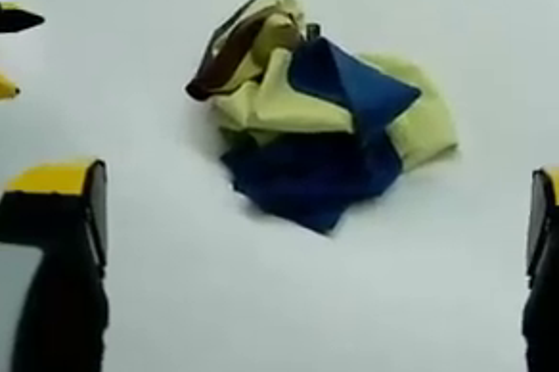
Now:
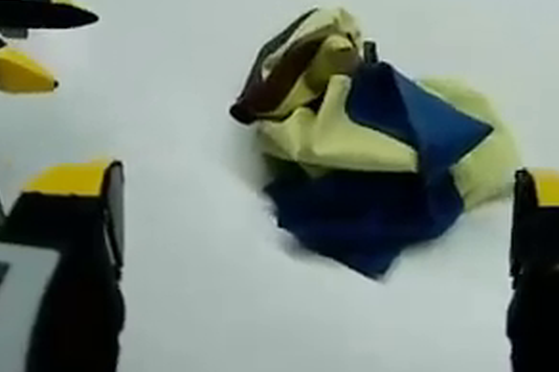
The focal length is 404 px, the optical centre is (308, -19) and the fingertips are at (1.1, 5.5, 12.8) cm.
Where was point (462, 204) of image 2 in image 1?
[401, 164]
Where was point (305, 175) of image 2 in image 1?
[255, 142]
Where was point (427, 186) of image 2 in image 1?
[365, 146]
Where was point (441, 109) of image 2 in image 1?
[376, 77]
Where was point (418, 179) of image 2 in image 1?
[354, 138]
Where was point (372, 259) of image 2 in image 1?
[320, 217]
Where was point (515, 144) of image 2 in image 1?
[448, 109]
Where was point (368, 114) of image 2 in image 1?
[308, 82]
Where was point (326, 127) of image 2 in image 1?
[269, 95]
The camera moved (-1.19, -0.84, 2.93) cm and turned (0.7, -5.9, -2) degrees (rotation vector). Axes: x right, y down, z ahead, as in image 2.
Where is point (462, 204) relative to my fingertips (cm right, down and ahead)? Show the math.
Match in image 1: (401, 164)
Lens distortion: too large to triangulate
Depth ≈ 20.9 cm
Right of the camera ≈ 9.5 cm
Down from the camera ≈ 13.7 cm
Offset = (right, down, depth) - fingertips = (9.5, 13.7, 20.9) - (1.1, 5.5, 12.8) = (8.4, 8.2, 8.1) cm
Between the fingers? no
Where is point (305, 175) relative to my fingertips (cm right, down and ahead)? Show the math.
Match in image 1: (255, 142)
Lens distortion: too large to triangulate
Depth ≈ 24.3 cm
Right of the camera ≈ -0.2 cm
Down from the camera ≈ 12.6 cm
Offset = (right, down, depth) - fingertips = (-0.2, 12.6, 24.3) - (1.1, 5.5, 12.8) = (-1.3, 7.1, 11.5) cm
Between the fingers? no
